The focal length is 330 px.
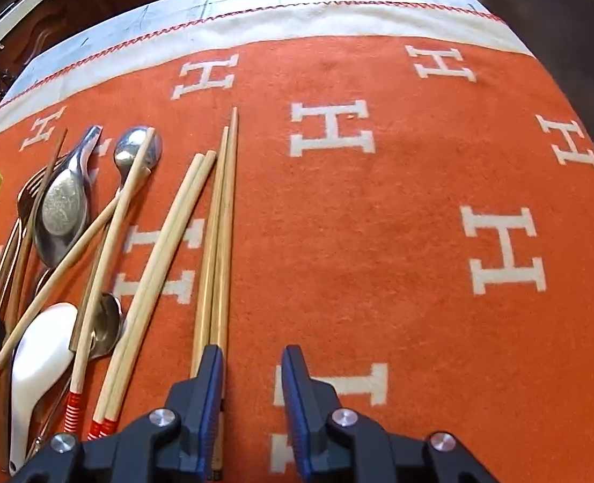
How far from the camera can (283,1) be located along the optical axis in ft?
0.896

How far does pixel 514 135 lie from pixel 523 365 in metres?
0.137

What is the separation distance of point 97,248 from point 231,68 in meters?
0.158

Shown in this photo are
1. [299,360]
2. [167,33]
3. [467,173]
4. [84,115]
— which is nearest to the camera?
[299,360]

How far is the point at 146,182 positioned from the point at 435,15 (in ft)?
0.968

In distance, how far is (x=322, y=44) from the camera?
22.0 cm

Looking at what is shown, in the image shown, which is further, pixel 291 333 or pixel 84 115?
pixel 84 115

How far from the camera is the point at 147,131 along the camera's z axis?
18.2 centimetres

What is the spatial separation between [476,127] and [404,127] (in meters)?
0.049

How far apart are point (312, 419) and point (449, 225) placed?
4.44 inches

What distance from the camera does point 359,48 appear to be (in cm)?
21.4

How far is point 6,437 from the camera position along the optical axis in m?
0.107

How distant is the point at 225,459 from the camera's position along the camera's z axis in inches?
4.34

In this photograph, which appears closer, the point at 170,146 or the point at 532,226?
the point at 532,226

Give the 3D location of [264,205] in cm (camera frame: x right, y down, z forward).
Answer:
(-1.6, -1.8, 16.0)

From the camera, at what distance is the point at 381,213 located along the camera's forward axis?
0.499 ft

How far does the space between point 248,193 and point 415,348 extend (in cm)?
10.7

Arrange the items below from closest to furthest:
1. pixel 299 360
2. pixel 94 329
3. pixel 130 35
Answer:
1. pixel 299 360
2. pixel 94 329
3. pixel 130 35

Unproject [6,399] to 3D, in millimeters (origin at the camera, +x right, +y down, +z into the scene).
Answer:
(-165, 89, 117)

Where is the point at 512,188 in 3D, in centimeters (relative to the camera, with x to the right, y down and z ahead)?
(12.0, -3.2, 15.2)

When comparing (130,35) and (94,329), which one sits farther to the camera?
(130,35)

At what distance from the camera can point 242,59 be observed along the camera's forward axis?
221 mm

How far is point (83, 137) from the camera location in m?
0.194
